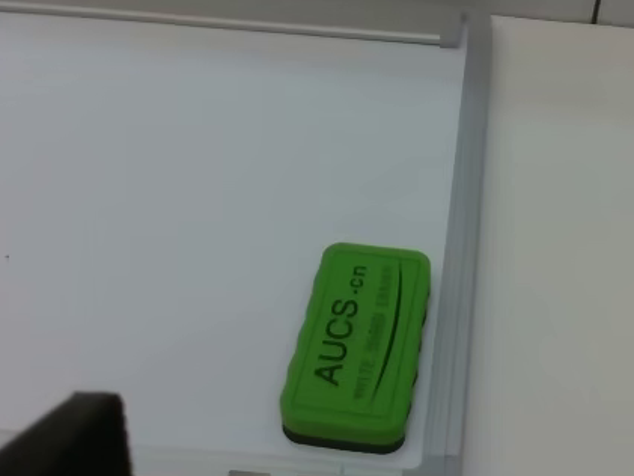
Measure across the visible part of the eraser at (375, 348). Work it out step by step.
Physical size ≈ 6.0 cm
Opposite edges: (298, 336), (418, 356)
Apparent size = √((418 − 298)² + (356 − 336)²) = 122 px
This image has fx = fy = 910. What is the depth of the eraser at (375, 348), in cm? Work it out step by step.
Distance = focal length × physical size ÷ apparent size = 910 × 6.0 ÷ 122 = 44.8 cm
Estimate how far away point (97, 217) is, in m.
0.53
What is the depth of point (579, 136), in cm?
59.5
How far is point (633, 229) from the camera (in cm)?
54.0
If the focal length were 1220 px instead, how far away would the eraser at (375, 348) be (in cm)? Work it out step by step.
Distance = focal length × physical size ÷ apparent size = 1220 × 6.0 ÷ 122 = 60.0 cm
